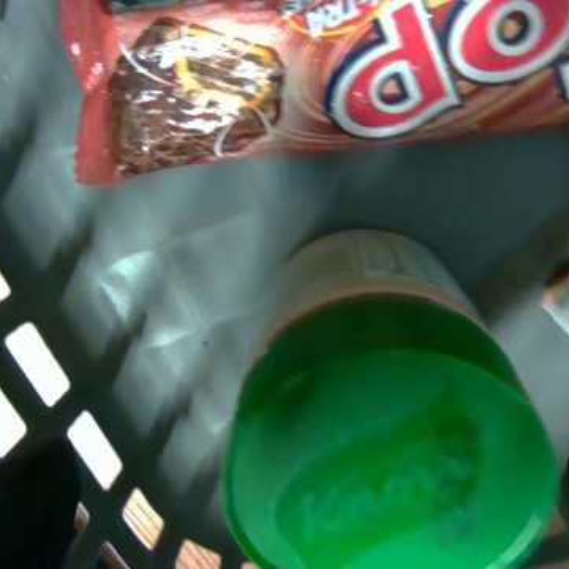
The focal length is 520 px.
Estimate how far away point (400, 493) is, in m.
0.101
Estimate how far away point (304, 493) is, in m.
0.101
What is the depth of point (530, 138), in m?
0.156
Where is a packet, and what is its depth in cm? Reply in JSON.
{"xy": [231, 78], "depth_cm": 13.4}
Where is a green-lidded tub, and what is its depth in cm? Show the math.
Location: (389, 473)
Endpoints: (241, 399), (527, 399)
Size in the image = 527 − 241 = 286 px
Real size ≈ 5.4 cm
Depth = focal length × real size ÷ size in the image = 520 × 5.4 ÷ 286 = 9.8 cm
